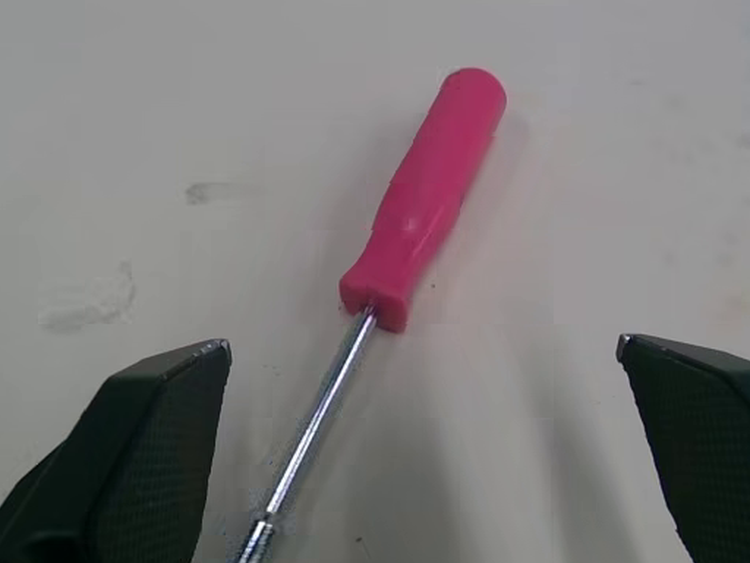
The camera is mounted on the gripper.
<question>From this photo, how wide is the smooth pink handle?</question>
<answer>The smooth pink handle: about 0.020 metres.</answer>
